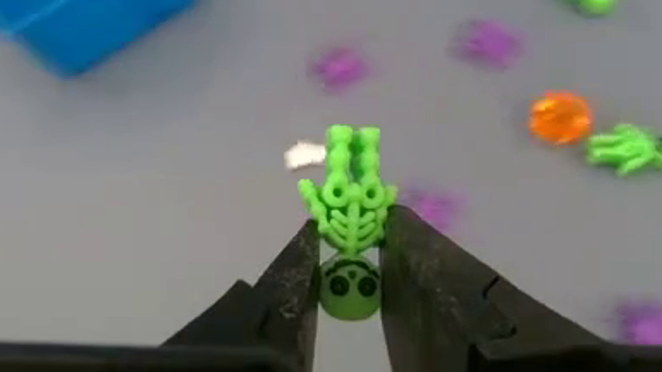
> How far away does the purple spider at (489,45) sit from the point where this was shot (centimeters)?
27.3
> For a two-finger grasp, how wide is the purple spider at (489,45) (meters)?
0.028
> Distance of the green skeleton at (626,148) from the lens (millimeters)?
230
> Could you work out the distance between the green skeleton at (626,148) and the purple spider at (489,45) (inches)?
3.1
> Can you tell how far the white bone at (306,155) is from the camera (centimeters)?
25.3
